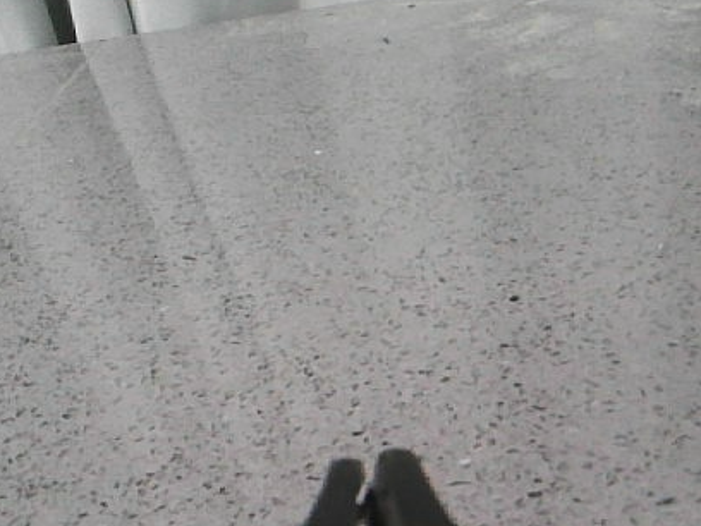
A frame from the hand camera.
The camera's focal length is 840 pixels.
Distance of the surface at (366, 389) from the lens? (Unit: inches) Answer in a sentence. The camera sees the surface at (366, 389) at a depth of 9.3 inches.
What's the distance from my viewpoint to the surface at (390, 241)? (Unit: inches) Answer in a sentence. The camera sees the surface at (390, 241) at a depth of 12.1 inches.
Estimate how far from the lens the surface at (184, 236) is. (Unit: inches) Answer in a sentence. From the viewpoint of this photo, the surface at (184, 236) is 13.3 inches away.
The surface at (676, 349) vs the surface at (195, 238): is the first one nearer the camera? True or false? true
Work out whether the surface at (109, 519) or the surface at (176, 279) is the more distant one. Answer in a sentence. Of the surface at (109, 519) and the surface at (176, 279), the more distant from the viewpoint is the surface at (176, 279).
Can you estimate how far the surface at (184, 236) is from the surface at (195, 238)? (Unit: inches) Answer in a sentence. The vector from the surface at (195, 238) to the surface at (184, 236) has a length of 0.2 inches.
